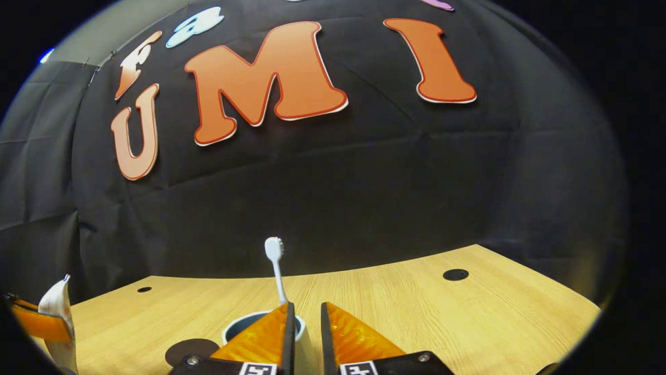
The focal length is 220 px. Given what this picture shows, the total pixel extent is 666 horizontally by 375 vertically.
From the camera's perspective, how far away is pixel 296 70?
391 mm

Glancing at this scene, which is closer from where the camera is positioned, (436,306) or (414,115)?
(436,306)

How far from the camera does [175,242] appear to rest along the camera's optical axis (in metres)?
0.49

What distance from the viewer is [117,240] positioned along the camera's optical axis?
0.49m

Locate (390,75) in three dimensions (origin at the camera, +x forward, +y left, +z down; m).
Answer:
(0.388, -0.126, -0.265)

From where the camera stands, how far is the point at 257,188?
45.2 cm

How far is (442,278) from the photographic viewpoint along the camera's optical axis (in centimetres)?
33.6

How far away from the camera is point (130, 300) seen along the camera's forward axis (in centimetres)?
30.4

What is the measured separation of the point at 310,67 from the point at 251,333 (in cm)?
48.0

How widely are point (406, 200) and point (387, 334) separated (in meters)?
0.30

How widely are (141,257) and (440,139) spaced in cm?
97.1

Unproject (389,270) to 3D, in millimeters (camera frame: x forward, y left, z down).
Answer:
(430, -128, 197)

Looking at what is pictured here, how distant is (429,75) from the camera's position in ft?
1.25

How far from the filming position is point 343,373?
0.174 feet

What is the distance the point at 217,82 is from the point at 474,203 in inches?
25.99

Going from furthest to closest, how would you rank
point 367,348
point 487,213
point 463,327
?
point 487,213, point 463,327, point 367,348

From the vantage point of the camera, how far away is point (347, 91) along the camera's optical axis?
0.40 meters

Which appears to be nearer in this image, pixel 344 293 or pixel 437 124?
pixel 344 293

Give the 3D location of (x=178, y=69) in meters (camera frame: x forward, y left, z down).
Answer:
(0.387, 0.381, -0.377)

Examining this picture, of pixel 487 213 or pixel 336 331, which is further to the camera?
pixel 487 213

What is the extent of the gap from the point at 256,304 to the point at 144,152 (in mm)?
548

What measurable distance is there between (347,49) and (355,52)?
0.02 metres

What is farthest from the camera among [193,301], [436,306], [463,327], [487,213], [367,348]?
[487,213]
